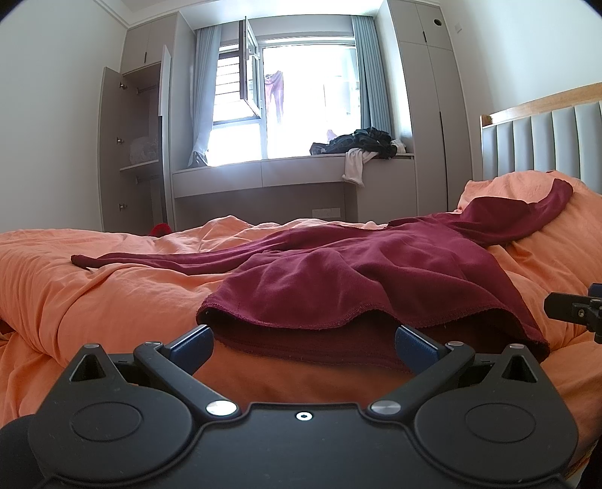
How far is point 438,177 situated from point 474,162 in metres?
0.37

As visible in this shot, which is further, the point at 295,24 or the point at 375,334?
the point at 295,24

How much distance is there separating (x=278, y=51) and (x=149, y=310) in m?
3.10

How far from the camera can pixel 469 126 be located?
6.091 feet

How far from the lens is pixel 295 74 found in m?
2.55

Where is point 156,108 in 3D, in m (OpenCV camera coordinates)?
(-1.438, -1.458, 2.133)

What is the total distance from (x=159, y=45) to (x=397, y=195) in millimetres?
2401

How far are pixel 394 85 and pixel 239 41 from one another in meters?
1.38

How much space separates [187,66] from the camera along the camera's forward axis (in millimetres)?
1993

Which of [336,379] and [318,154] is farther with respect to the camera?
[318,154]

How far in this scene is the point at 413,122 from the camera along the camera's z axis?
6.182 ft

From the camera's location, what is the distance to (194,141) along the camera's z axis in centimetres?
220.2

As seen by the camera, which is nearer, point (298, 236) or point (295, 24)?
point (298, 236)

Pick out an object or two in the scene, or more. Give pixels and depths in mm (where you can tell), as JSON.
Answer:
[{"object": "grey wardrobe", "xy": [132, 150], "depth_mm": 1965}, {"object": "rumpled orange duvet", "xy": [94, 297], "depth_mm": 304}, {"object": "grey window-seat worktop", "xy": [294, 171]}, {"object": "wooden top rail", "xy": [543, 104]}]

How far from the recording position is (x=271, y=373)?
0.763ft

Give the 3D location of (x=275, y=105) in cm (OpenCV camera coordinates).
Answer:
(-32.5, -162.3, 262.4)

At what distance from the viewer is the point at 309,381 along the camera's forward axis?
0.756ft

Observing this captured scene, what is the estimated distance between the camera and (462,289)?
0.26 meters
